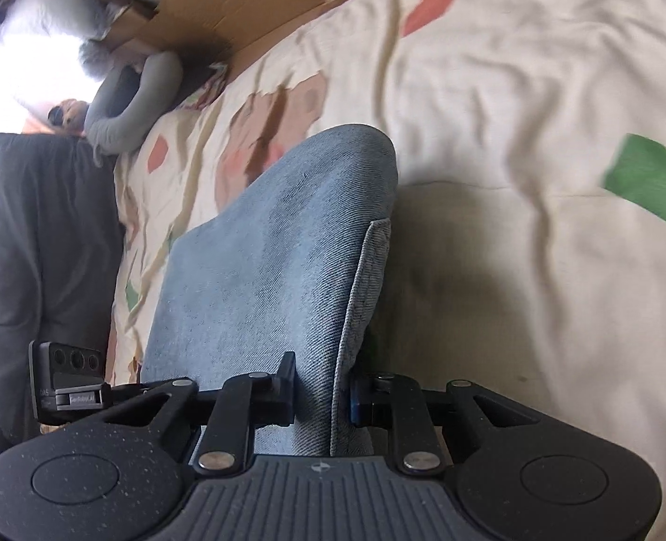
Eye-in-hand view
Query: Quick sanity check: the spot at pixel (71,262) more than 130 centimeters out from the camera?
Result: nope
Query: Estimate how far from the lens the spot at pixel (75,252) is. Use cm. Use a full sentence.
Result: The range from the camera to the spot at pixel (75,252) is 67.2 centimeters.
Query: Estimate the distance between the camera and the spot at pixel (420,163). Use cm. Use a full sentence.
Result: The spot at pixel (420,163) appears at a camera distance of 21.5 centimeters.
Query: What's the camera's distance to the spot at pixel (552,405), in cm? Use a full sentence.
Result: The distance between the lens and the spot at pixel (552,405) is 12.5 centimeters.
Query: Does the spot at pixel (252,382) appear deeper in the image than the spot at pixel (148,19)?
Result: nope
